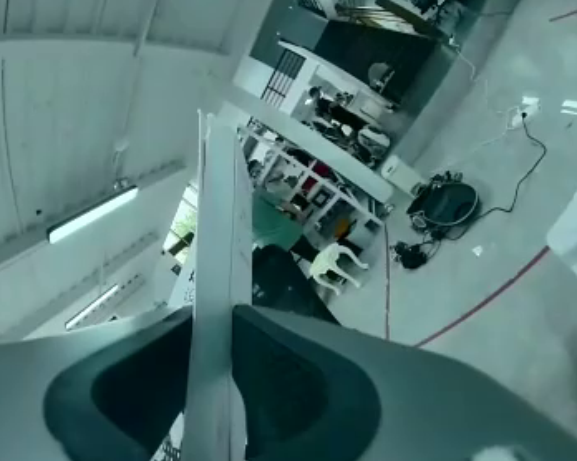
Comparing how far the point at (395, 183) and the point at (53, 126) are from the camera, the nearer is the point at (53, 126).
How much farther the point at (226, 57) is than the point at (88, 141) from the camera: 93 centimetres.
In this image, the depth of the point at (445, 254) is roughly 157 centimetres.
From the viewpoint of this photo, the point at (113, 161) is 226 centimetres away.
